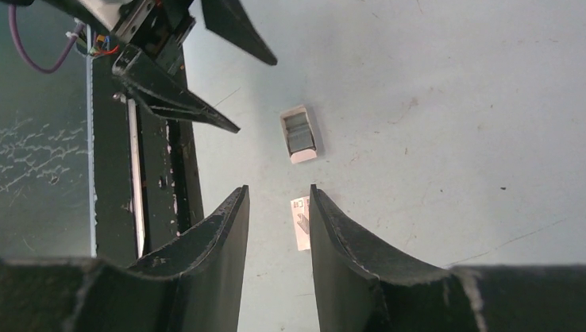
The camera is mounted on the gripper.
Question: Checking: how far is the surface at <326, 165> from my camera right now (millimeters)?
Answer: The surface at <326, 165> sits about 388 mm away.

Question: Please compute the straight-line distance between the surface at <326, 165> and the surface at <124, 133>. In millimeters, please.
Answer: Somewhere around 285 mm.

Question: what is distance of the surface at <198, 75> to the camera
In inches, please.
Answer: I'd estimate 18.1 in.

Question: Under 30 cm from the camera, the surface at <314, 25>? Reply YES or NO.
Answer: NO

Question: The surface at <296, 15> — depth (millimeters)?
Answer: The depth is 443 mm.

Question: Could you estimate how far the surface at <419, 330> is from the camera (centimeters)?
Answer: That's 4.2 cm.

